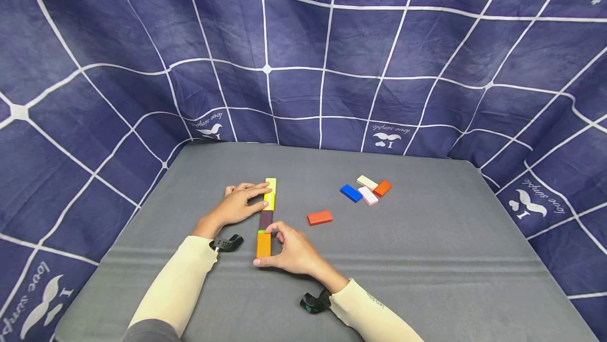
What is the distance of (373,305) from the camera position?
0.370 metres

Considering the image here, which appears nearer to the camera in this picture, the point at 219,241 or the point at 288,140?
the point at 219,241

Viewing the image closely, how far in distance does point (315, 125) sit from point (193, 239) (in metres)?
0.491

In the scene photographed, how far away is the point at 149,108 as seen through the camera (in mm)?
553

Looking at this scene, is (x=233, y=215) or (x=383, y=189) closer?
(x=233, y=215)

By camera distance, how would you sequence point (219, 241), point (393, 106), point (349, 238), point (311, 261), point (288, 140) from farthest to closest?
point (288, 140), point (393, 106), point (349, 238), point (219, 241), point (311, 261)

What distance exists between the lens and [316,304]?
39.7 centimetres

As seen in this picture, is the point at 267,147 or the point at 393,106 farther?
the point at 267,147

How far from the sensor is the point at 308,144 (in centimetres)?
76.4

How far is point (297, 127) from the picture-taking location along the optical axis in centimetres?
71.1

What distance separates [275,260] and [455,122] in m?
0.651

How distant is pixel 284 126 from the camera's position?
707 mm

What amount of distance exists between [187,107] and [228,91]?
12.7 centimetres

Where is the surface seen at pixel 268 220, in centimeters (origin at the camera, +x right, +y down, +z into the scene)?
(-9.7, 13.9, 54.9)

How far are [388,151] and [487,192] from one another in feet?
1.073

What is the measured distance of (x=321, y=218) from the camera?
1.823ft

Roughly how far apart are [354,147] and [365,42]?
369 mm

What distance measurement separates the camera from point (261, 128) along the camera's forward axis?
2.472ft

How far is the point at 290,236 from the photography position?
1.469 feet

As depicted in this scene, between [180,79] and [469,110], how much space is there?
762mm

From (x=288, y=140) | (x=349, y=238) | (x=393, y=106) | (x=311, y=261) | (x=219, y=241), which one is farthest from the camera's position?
(x=288, y=140)

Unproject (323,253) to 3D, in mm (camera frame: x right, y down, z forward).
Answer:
(36, 211, 505)

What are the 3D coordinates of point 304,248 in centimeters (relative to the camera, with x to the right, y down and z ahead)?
(-0.6, 16.8, 42.6)
